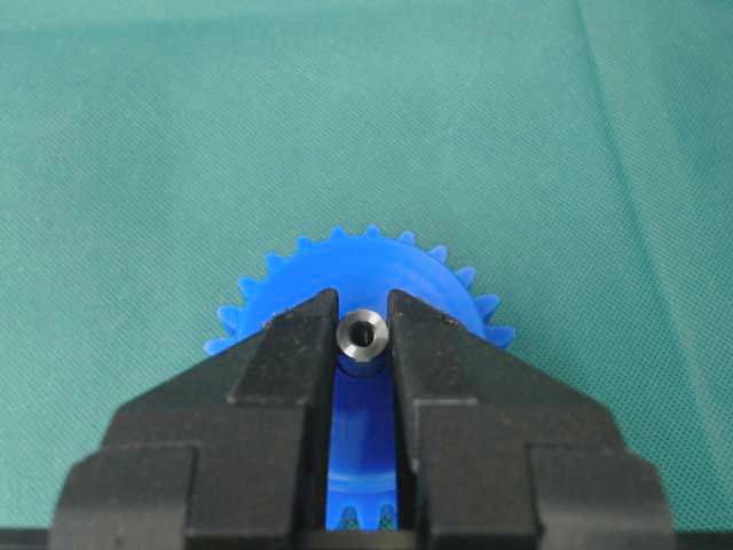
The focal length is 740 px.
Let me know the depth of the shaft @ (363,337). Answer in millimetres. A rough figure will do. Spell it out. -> One hundred fifty-four millimetres.
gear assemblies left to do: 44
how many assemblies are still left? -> 44 assemblies
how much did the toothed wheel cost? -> Can't tell the price from a photo.
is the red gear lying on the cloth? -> The gear is blue, not red.
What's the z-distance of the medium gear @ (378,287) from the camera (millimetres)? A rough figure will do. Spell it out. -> One hundred seventy-nine millimetres.
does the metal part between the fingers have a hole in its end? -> Yes, it does.
